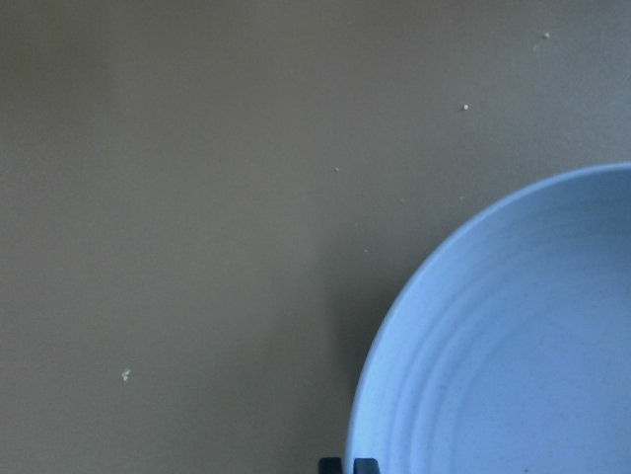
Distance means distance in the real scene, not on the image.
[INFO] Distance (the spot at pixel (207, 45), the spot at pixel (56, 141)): 7.5cm
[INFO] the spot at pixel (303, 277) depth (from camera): 18.8cm
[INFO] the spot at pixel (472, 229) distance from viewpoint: 17.3cm
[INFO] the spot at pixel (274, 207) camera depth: 19.1cm
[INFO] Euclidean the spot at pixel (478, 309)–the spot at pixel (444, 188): 5.2cm
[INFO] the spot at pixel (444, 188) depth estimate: 19.5cm
